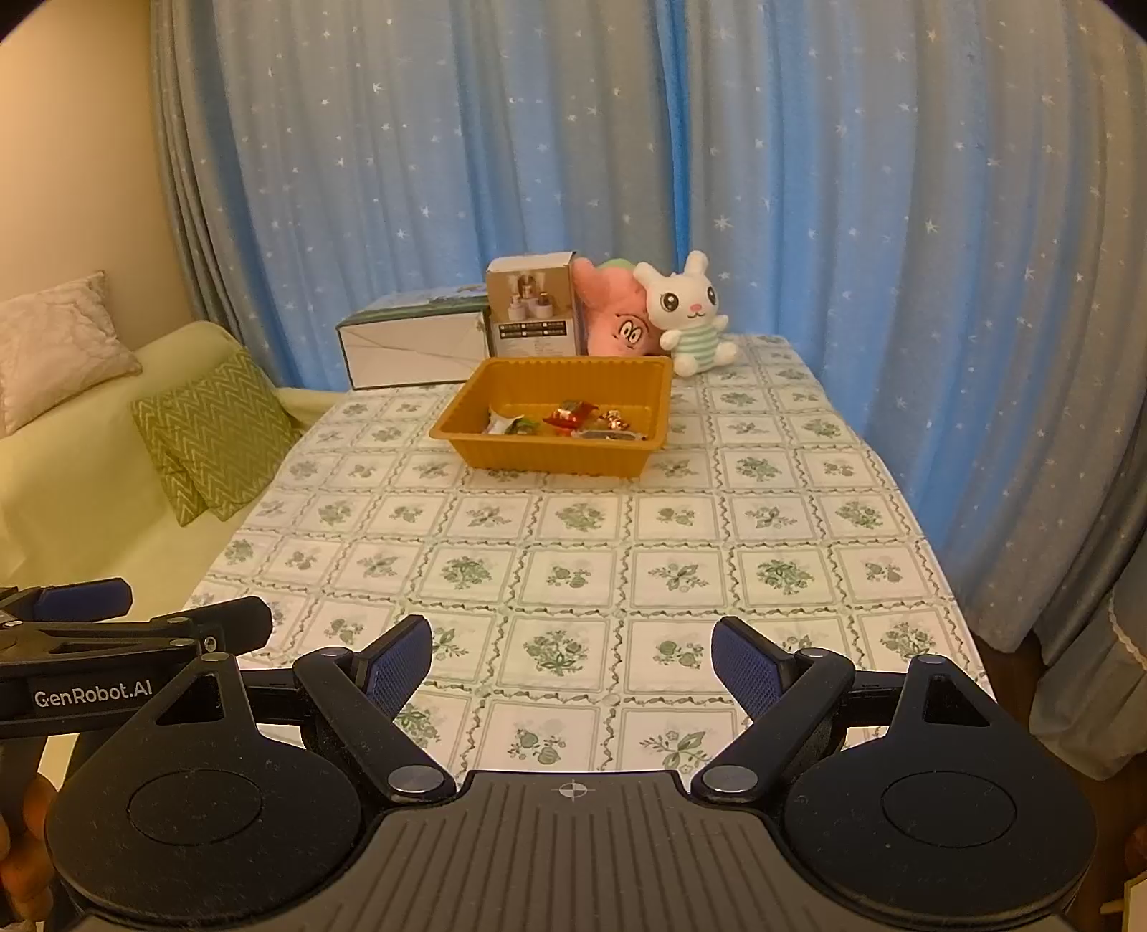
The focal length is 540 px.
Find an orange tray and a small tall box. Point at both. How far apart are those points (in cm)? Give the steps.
Orange tray: pixel (511, 386), depth ~ 77.4 cm
Small tall box: pixel (535, 312), depth ~ 82.4 cm
Difference across the image ~ 13.7 cm
Depth difference = 82.4 - 77.4 = 5.0 cm
Total distance = sqrt(difference across the image**2 + depth difference**2) = sqrt(13.7**2 + 5.0**2) = 14.6 cm
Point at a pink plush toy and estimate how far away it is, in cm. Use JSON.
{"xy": [619, 328], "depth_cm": 82.4}
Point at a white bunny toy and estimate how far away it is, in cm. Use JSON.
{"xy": [679, 302], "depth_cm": 76.7}
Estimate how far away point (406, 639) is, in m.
0.116
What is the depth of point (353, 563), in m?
0.544
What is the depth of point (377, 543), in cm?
56.6
